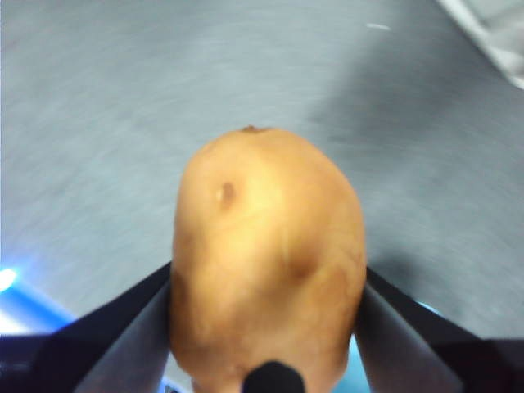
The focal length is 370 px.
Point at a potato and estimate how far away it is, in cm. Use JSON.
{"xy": [267, 261], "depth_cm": 8.5}
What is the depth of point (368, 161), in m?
0.31
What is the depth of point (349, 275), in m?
0.10
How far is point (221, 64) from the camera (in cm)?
29.1
